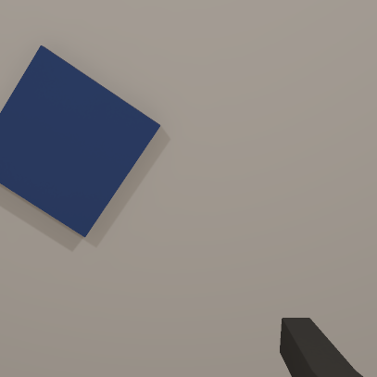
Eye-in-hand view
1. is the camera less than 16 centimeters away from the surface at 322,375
Yes.
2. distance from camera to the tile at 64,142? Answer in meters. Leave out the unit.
0.167
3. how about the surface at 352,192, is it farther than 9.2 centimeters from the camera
Yes.
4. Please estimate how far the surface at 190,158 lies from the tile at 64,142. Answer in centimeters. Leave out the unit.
4.6
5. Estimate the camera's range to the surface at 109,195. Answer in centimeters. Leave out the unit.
17.3
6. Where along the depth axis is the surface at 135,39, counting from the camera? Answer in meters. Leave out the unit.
0.167
